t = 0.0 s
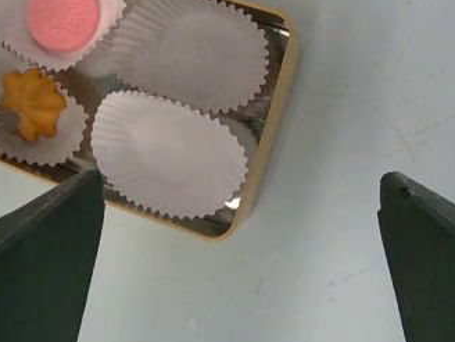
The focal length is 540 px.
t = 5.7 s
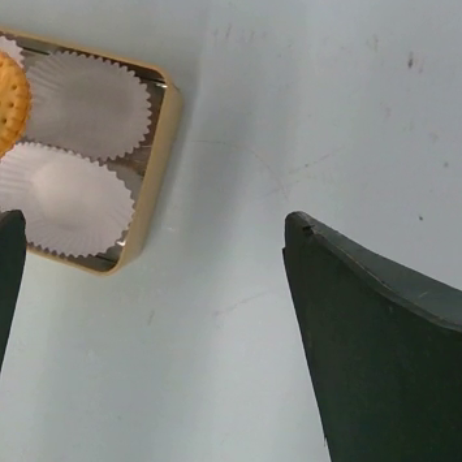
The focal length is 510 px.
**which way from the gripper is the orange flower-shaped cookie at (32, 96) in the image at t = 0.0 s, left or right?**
Left

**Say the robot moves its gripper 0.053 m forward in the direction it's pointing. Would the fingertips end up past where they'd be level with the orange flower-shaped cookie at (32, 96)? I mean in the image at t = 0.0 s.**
No

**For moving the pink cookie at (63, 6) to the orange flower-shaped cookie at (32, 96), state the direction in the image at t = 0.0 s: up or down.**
Down

